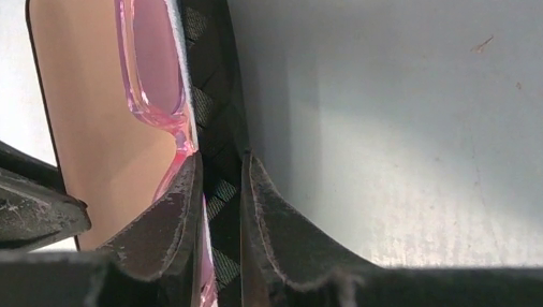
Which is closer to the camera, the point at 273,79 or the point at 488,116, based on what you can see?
the point at 488,116

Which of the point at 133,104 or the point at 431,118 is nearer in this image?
the point at 431,118

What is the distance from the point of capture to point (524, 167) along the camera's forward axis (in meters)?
0.127

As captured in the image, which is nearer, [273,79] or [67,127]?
[273,79]

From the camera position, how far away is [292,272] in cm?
6.8

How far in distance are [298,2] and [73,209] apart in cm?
12.8

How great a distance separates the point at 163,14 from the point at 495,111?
0.110 m

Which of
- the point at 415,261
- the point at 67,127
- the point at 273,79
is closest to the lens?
the point at 415,261

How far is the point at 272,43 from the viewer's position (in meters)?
0.173

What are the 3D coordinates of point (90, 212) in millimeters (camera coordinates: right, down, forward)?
(-82, 27, 206)

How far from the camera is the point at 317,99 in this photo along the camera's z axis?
16.6cm

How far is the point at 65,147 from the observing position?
7.88 inches

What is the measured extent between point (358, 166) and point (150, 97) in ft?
0.259

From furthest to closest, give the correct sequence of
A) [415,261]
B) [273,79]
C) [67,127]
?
[67,127]
[273,79]
[415,261]

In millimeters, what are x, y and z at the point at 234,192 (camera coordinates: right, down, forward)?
(-12, 12, 146)

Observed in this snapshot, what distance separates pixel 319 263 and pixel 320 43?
0.102m

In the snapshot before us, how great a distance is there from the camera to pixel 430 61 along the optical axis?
13.5 cm

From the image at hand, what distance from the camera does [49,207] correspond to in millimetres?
193

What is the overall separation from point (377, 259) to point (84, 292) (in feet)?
0.479

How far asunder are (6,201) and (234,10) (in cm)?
12.5

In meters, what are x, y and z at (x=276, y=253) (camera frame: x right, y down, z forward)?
(0.001, 0.016, 0.077)

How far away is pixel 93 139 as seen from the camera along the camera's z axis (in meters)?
0.201

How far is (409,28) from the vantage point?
137 mm
